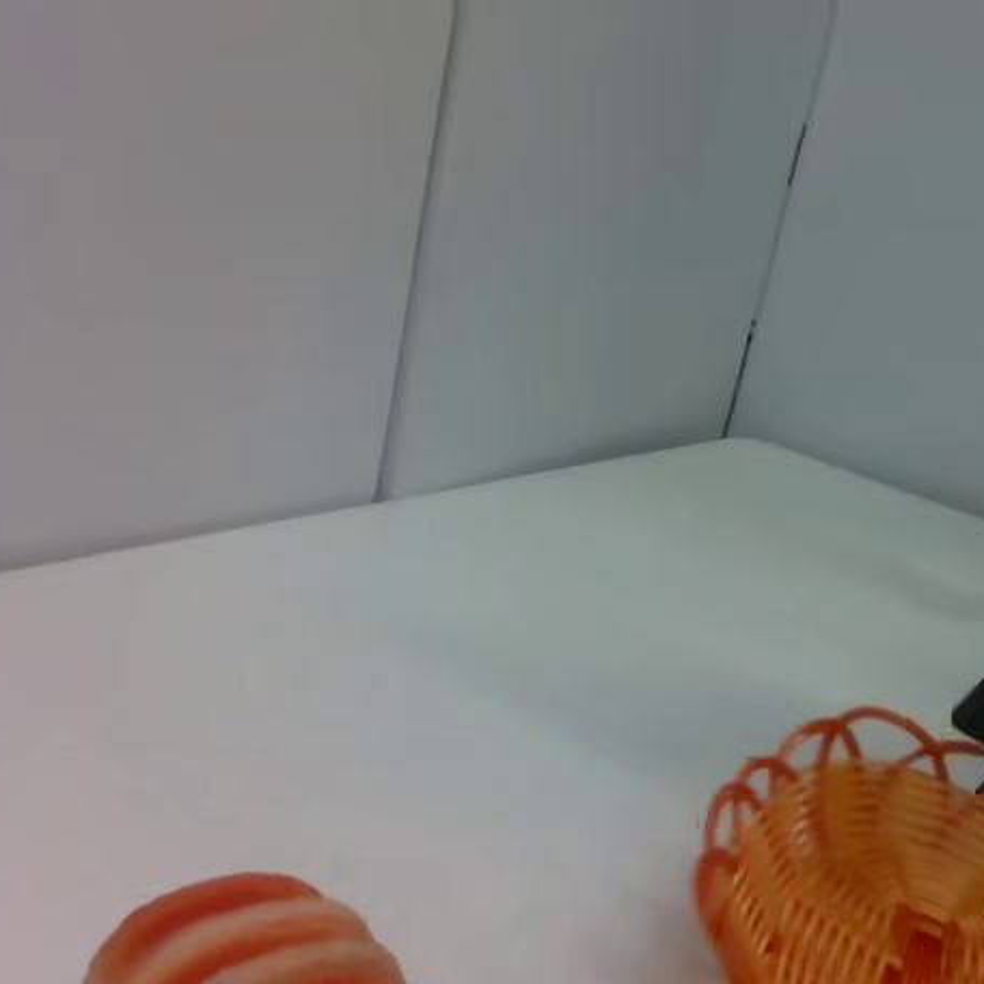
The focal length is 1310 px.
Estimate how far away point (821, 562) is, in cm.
70.6
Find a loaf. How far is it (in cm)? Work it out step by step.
Position in the image: (251, 959)
Edges: (96, 954), (391, 954)
Apparent span = 391 - 96 = 295 px
Physical span ≈ 5.7 cm
Depth = focal length * physical span / apparent span = 1310 * 5.7 / 295 = 25.3 cm
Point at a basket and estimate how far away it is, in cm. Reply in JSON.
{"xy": [944, 909], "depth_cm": 37.0}
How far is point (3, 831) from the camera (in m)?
0.33
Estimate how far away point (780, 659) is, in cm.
56.4
